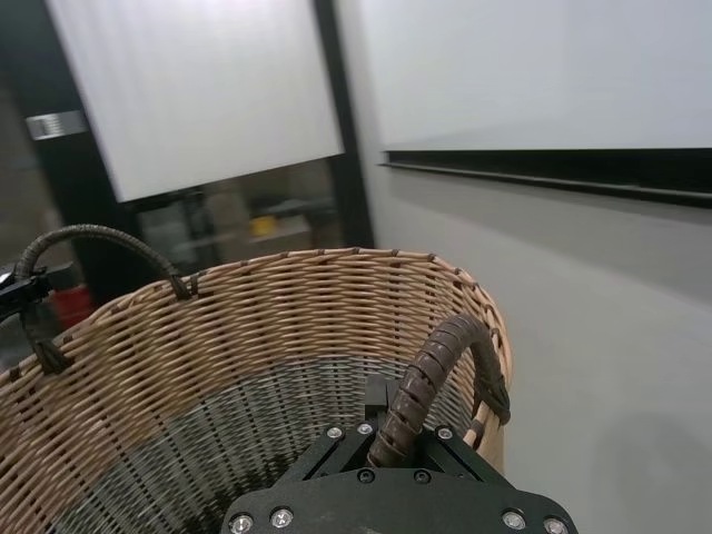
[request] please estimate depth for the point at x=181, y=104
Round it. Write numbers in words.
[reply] one hundred five centimetres
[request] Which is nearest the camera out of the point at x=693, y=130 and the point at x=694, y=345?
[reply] the point at x=693, y=130
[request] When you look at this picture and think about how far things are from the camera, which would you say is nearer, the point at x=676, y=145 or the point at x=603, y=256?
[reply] the point at x=676, y=145
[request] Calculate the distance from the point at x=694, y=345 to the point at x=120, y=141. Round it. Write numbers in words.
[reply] one hundred fifteen centimetres
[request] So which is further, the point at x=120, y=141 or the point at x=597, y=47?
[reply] the point at x=120, y=141
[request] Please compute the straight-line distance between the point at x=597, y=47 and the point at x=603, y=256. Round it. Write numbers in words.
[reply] twenty centimetres
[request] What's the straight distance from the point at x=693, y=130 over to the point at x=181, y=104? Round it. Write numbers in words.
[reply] one hundred two centimetres
